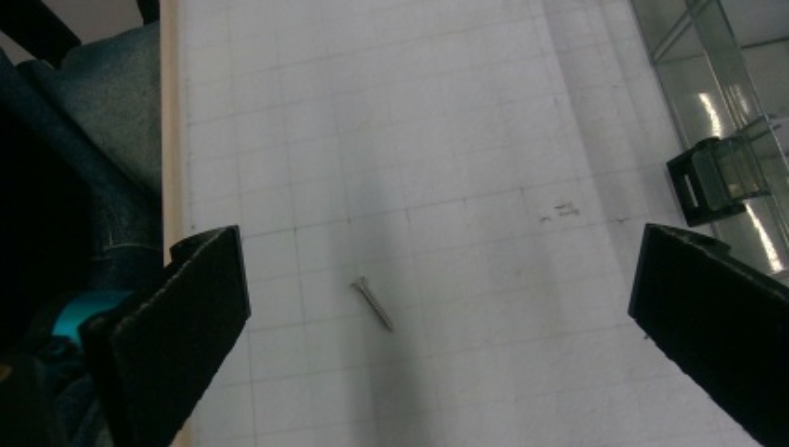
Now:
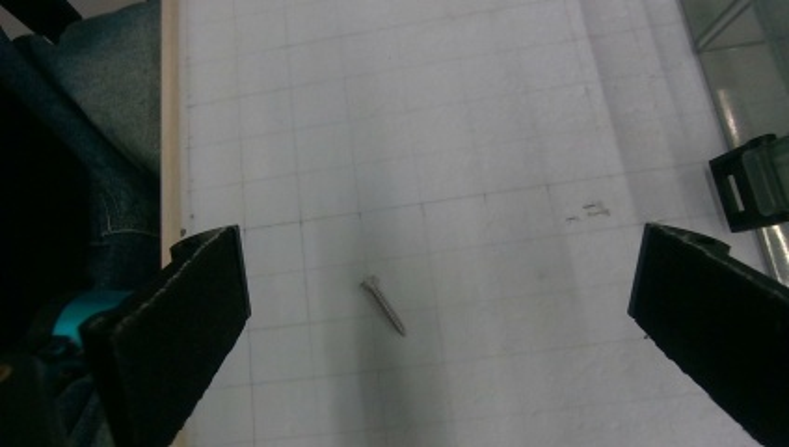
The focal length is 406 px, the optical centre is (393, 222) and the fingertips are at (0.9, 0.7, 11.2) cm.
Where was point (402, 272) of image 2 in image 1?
[390, 273]
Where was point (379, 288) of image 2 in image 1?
[368, 288]
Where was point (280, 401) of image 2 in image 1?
[278, 397]
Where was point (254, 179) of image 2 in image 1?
[250, 191]
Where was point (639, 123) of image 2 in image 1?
[603, 130]
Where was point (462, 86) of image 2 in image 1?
[441, 100]
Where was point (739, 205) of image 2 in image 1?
[694, 202]
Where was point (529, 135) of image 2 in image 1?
[504, 143]
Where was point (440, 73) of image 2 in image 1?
[421, 88]
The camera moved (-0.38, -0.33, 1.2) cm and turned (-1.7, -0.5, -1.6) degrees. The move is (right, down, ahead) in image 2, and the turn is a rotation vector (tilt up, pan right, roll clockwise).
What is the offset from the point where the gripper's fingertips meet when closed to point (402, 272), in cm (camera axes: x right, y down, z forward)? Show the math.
Same point in image 1: (390, 273)
Lens distortion: small, but the parallax is too slight for a reliable depth
Depth by eye ≈ 15.2 cm
Right of the camera = (x - centre x) · depth / focal length = (402 - 393) · 15.2 / 406 = 0.3 cm
Down from the camera = (y - centre y) · depth / focal length = (272 - 222) · 15.2 / 406 = 1.9 cm
Offset = (right, down, depth) - fingertips = (0.3, 1.9, 15.2) - (0.9, 0.7, 11.2) = (-0.6, 1.2, 4.0) cm
Between the fingers? no
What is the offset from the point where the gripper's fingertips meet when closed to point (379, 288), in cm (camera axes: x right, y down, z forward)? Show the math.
Same point in image 1: (368, 288)
Lens distortion: small
Without the rotation = (368, 288) rotated by (1.7, 0.5, 1.6) degrees = (370, 275)
Parallax in y = 275 - 288 = -13 px
Pixels from centre = 275 - 222 = 53 px
Depth = (focal length · move down - pixels from centre · move ahead) / parallax = (406 · (-0.33) - 53 · 1.2) / (-13) = (-133.98 - 63.6) / (-13) = -197.58 / (-13) = 15.2 cm
Right of the camera = (x - centre x) · depth / focal length = (379 - 393) · 15.2 / 406 = -0.5 cm
Down from the camera = (y - centre y) · depth / focal length = (288 - 222) · 15.2 / 406 = 2.5 cm
Offset = (right, down, depth) - fingertips = (-0.5, 2.5, 15.2) - (0.9, 0.7, 11.2) = (-1.4, 1.8, 4.0) cm
Between the fingers? no
